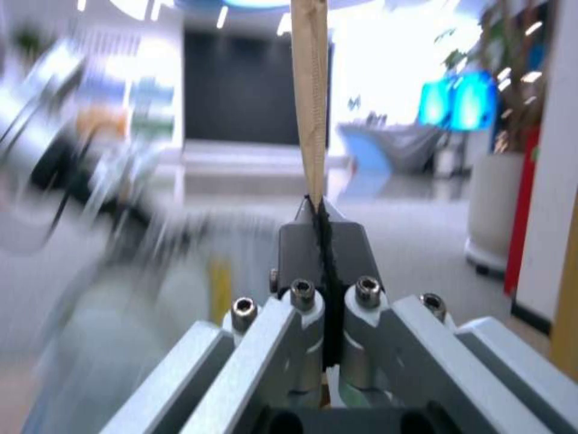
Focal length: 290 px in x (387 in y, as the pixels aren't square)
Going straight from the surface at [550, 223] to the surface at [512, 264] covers 341 mm.
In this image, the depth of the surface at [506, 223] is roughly 1382 mm.
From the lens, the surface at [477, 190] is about 1513 mm away.
